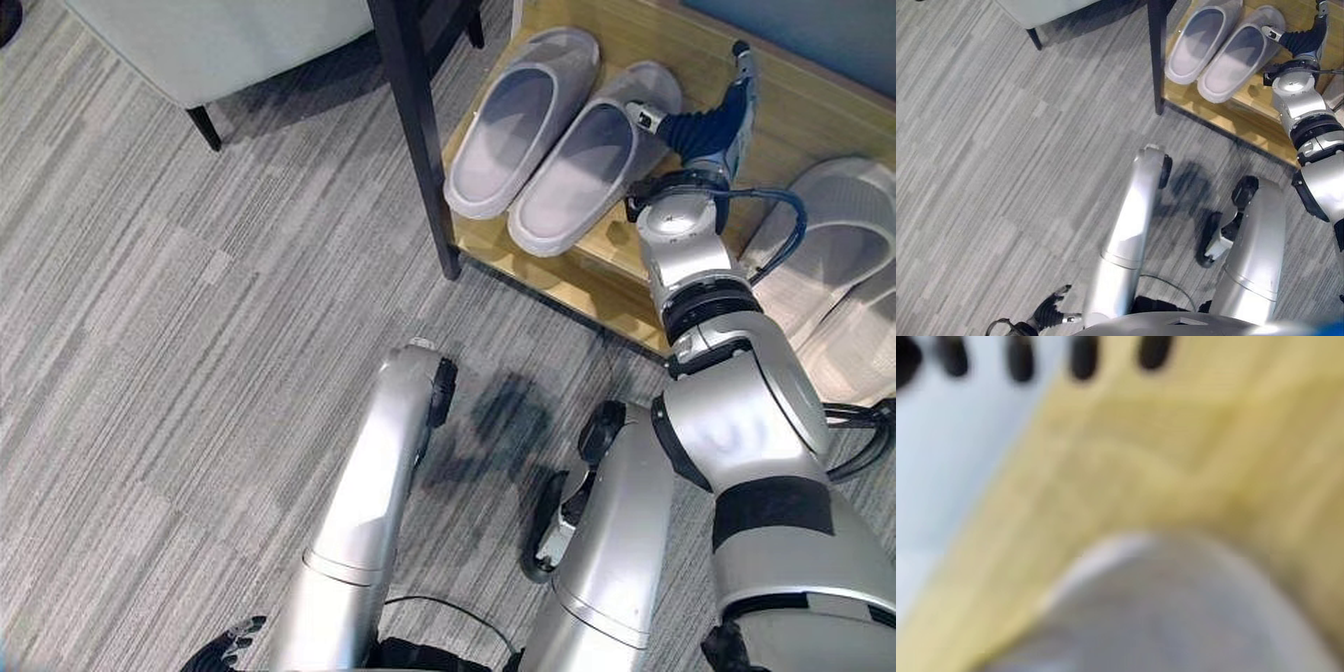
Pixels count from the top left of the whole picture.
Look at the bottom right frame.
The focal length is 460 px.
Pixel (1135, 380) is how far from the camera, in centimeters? 19.8
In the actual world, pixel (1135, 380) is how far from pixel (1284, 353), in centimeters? 5.9
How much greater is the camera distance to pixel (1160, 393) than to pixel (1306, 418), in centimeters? 2.9
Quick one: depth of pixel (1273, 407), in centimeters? 16.8
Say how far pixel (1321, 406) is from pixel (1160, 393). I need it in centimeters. 6.0
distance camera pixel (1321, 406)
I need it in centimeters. 16.2
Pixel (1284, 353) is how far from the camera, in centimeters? 17.4
